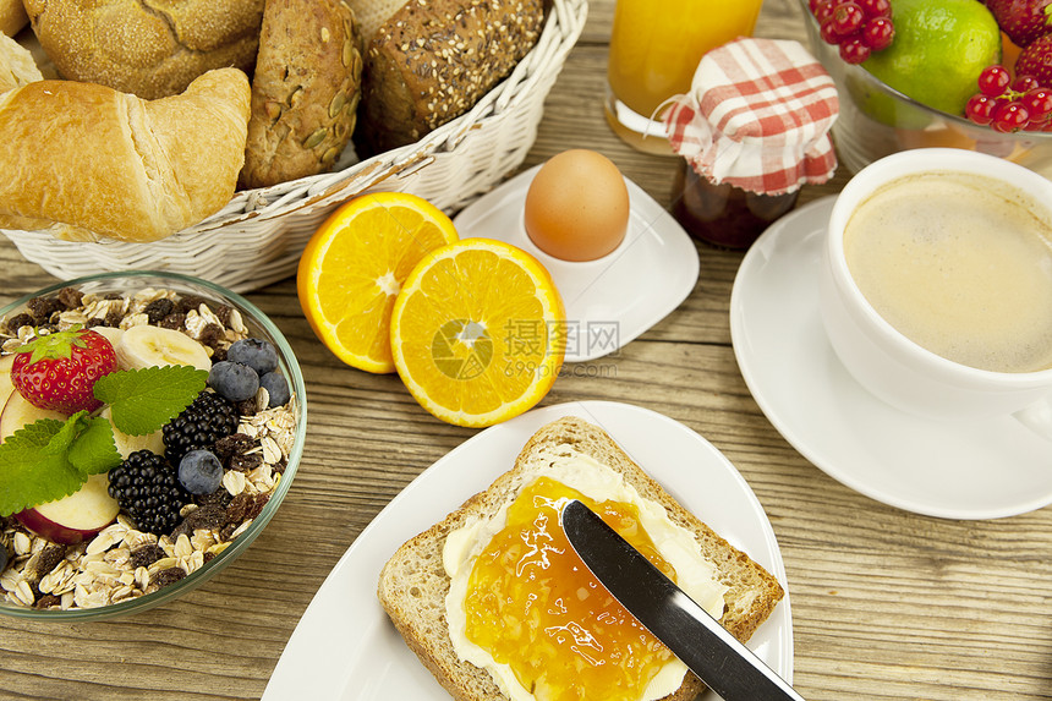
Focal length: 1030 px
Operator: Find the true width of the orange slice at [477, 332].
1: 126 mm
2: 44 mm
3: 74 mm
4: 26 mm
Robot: 3
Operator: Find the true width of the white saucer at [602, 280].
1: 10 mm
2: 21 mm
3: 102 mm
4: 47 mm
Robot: 3
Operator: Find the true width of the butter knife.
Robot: 17 mm
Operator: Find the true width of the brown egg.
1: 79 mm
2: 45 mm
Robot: 2
